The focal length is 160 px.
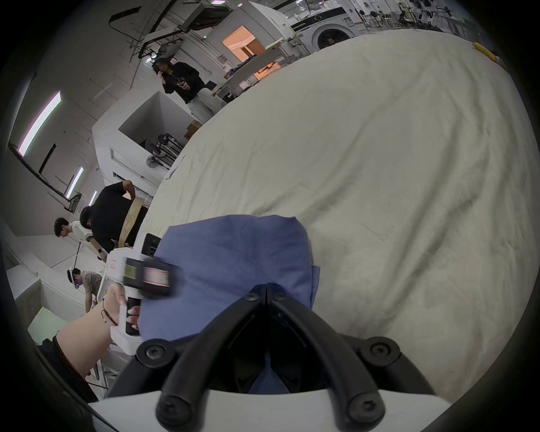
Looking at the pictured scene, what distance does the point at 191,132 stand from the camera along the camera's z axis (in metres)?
4.59

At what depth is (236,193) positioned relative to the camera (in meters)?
0.22

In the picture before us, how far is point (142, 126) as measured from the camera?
4.20 meters

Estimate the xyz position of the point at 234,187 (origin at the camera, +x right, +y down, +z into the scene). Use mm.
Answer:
(-52, -43, 228)

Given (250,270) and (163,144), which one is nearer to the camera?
(250,270)

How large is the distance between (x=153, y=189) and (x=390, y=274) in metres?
6.03

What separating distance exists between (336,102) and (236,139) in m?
0.23

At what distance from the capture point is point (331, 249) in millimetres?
104

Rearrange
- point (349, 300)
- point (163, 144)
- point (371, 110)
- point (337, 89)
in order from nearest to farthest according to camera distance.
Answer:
1. point (349, 300)
2. point (371, 110)
3. point (337, 89)
4. point (163, 144)

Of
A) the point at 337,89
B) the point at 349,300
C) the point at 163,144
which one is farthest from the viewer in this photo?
the point at 163,144

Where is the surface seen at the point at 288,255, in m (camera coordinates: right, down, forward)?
(0.012, 0.026, 0.102)

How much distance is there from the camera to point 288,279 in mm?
94

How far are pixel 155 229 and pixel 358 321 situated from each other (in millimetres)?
587

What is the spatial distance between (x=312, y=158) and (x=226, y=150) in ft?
0.80

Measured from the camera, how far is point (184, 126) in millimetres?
4571

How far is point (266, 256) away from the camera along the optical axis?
11.1 cm

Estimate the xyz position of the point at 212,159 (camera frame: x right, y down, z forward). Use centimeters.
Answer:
(-14.4, -14.0, 36.5)

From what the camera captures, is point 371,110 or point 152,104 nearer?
point 371,110

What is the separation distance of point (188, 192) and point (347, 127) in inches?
14.59

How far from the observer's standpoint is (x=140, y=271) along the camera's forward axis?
5.62 inches

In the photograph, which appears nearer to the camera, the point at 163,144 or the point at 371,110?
the point at 371,110

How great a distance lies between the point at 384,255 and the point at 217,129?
635 mm

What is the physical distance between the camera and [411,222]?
0.08m
